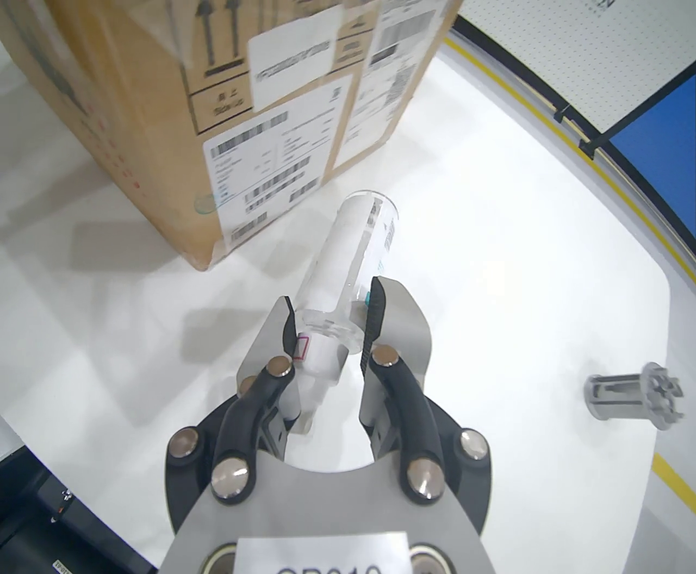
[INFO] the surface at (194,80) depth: 0.08 metres
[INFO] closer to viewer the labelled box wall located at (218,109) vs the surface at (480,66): the labelled box wall located at (218,109)
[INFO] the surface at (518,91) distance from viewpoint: 1.61 metres
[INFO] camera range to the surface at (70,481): 0.14 metres
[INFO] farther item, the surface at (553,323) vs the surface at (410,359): the surface at (553,323)
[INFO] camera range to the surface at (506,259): 0.27 metres
